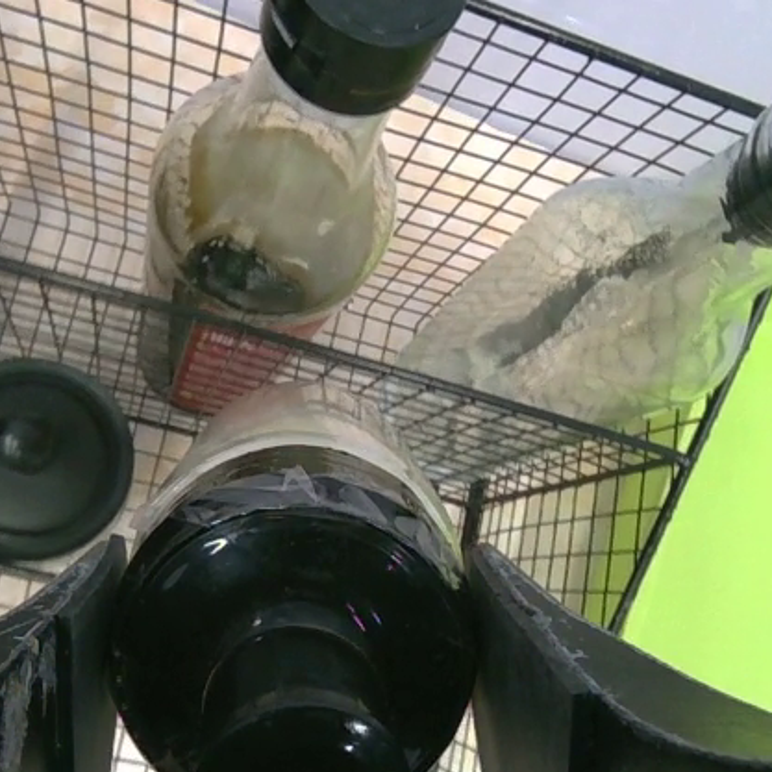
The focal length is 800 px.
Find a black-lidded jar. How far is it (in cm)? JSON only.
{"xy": [291, 658], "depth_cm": 10.5}
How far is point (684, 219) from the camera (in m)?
0.170
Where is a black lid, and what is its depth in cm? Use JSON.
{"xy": [352, 47], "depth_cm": 12.5}
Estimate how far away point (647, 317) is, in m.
0.191
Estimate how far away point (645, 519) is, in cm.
26.9
